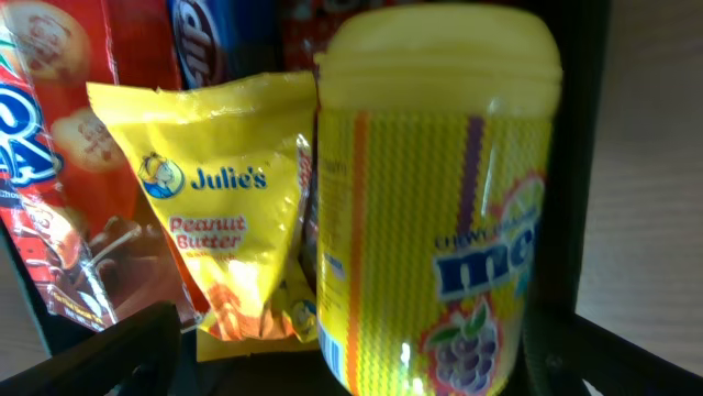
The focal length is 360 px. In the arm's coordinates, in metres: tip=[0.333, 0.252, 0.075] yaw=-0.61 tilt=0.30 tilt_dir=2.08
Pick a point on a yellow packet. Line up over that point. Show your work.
Yellow packet: pixel (213, 142)
Where the gripper would land: (347, 327)
Gap right in the picture ≈ -0.045 m
Gap up in the picture ≈ 0.045 m
Picture right, in the arm's axes = (cos(yaw), sin(yaw)) = (cos(-0.61), sin(-0.61)) = (0.820, -0.573)
Picture up, in the arm's axes = (-sin(yaw), cos(yaw)) = (0.573, 0.820)
Move = gap right · picture right + gap up · picture up = -0.045 · (0.820, -0.573) + 0.045 · (0.573, 0.820) = (-0.011, 0.063) m
Goal = tip + move = (0.333, 0.252) + (-0.011, 0.063) = (0.322, 0.315) m
Length of the move = √((-0.011)² + 0.063²) = 0.064 m
Lined up before the move (within 0.02 m)? 0.064 ≥ 0.02, so no
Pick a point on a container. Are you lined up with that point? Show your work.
Container: pixel (441, 72)
Where the gripper would land: (347, 327)
Gap right in the picture ≈ 0.019 m
Gap up in the picture ≈ 0.063 m
Picture right, in the arm's axes = (cos(yaw), sin(yaw)) = (cos(-0.61), sin(-0.61)) = (0.820, -0.573)
Picture up, in the arm's axes = (-sin(yaw), cos(yaw)) = (0.573, 0.820)
Move = gap right · picture right + gap up · picture up = 0.019 · (0.820, -0.573) + 0.063 · (0.573, 0.820) = (0.052, 0.041) m
Goal = tip + move = (0.333, 0.252) + (0.052, 0.041) = (0.385, 0.293) m
Length of the move = √(0.052² + 0.041²) = 0.066 m
Lined up (within 0.02 m)? 0.066 ≥ 0.02, so no
